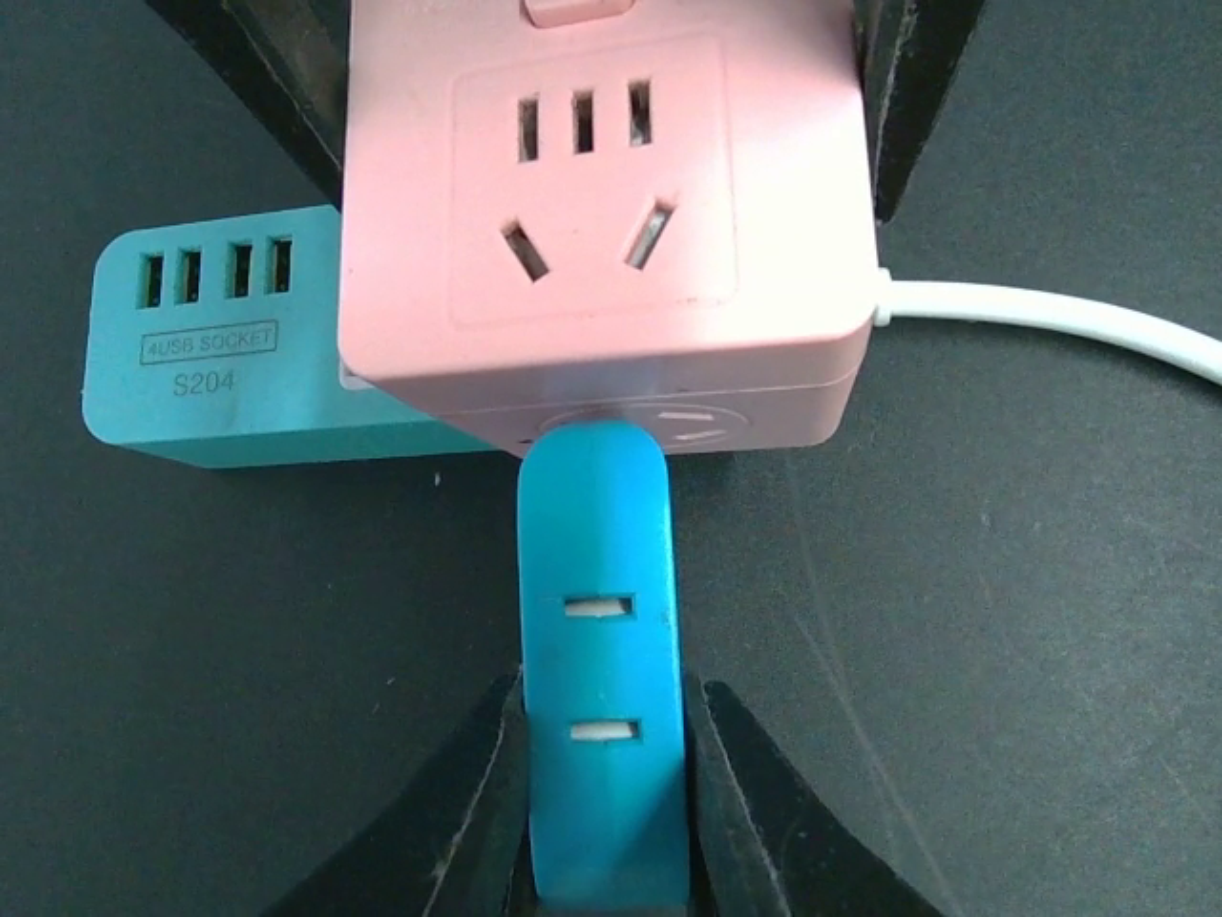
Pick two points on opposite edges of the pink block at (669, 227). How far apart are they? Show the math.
True size ≈ 5.9 cm
Edge pixels: (344, 227), (873, 227)
Apparent size = 873 − 344 = 529 px
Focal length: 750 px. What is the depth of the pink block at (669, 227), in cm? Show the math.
Distance = focal length × true size ÷ apparent size = 750 × 5.9 ÷ 529 = 8.4 cm
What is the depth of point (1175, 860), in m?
0.136
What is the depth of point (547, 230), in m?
0.082
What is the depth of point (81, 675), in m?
0.183
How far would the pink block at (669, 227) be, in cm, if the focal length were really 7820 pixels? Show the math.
Distance = focal length × true size ÷ apparent size = 7820 × 5.9 ÷ 529 = 87.2 cm
